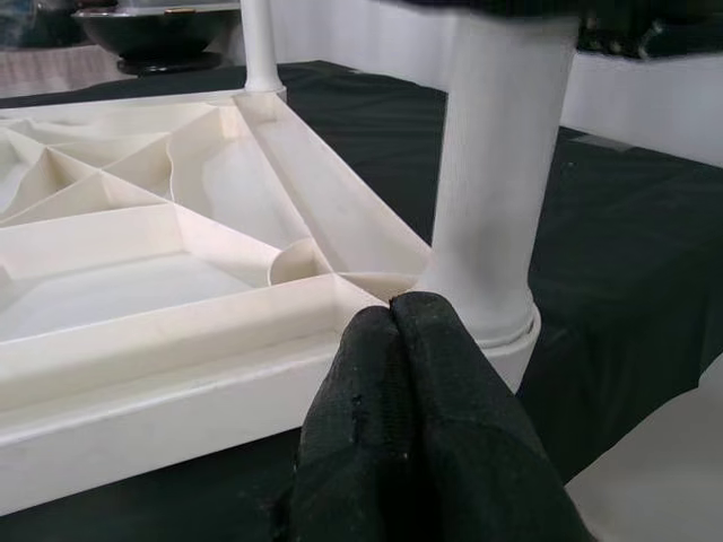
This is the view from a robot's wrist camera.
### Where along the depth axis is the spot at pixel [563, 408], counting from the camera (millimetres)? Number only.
215

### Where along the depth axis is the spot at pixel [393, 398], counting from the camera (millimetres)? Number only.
66

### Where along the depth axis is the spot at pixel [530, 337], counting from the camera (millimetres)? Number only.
170

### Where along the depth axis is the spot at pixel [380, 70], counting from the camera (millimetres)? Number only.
767

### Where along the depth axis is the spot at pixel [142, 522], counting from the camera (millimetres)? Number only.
149

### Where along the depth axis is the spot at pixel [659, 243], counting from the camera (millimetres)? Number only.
302

